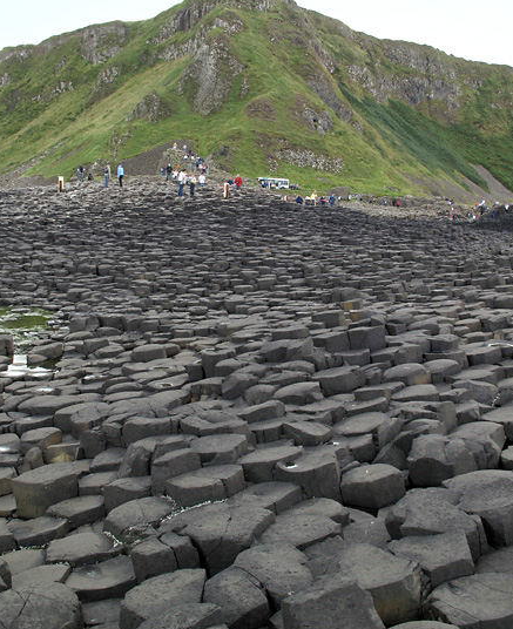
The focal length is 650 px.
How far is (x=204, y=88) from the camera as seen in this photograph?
206 feet

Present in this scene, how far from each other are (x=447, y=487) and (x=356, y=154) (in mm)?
58062

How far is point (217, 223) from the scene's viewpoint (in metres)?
24.3

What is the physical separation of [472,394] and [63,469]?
168 inches

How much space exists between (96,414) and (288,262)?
1084 centimetres

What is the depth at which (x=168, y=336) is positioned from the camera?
1047 centimetres

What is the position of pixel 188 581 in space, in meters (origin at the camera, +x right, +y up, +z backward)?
(-0.41, -1.59, -3.81)

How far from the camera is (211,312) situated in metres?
12.2

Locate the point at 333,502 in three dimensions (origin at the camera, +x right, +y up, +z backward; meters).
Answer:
(0.59, -1.43, -4.89)

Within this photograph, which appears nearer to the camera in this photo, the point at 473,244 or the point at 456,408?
the point at 456,408

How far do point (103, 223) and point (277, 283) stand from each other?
38.3 feet

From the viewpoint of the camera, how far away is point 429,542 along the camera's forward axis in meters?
4.02

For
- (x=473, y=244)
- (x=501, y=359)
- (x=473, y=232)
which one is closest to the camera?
(x=501, y=359)

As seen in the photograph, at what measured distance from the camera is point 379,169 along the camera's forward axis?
199 feet

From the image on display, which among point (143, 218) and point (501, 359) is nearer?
point (501, 359)

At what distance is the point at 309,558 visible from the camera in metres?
4.11

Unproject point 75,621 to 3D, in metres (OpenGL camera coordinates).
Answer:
(-1.05, -1.78, -3.68)

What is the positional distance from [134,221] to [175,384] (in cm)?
1770

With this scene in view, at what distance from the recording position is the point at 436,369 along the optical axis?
25.4ft

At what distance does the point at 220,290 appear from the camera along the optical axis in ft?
47.1

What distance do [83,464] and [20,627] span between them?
2748 mm

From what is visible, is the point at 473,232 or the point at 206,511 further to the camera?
the point at 473,232

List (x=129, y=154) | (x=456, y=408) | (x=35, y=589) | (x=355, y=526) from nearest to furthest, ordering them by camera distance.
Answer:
1. (x=35, y=589)
2. (x=355, y=526)
3. (x=456, y=408)
4. (x=129, y=154)
